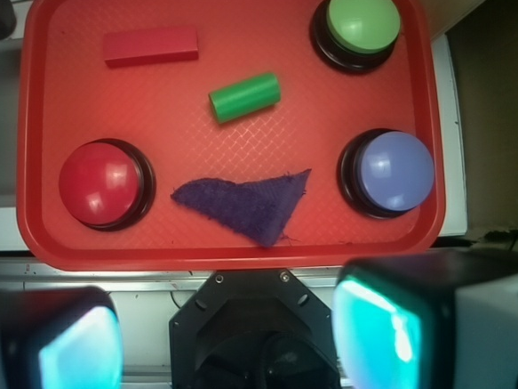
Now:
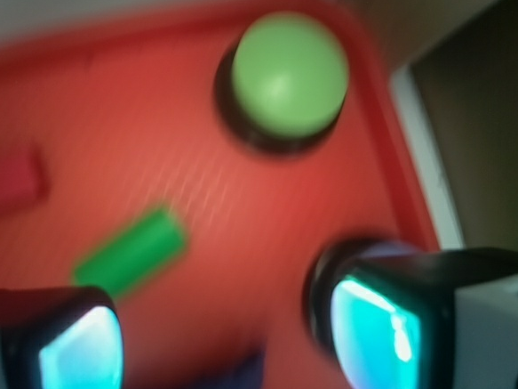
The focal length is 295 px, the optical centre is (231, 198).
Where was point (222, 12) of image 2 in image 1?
out of view
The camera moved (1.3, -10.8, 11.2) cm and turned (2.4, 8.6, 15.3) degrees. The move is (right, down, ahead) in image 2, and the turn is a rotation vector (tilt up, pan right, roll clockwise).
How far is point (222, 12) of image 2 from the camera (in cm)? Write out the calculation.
In image 1: out of view, so can't triangulate
Depth ≈ 18.9 cm
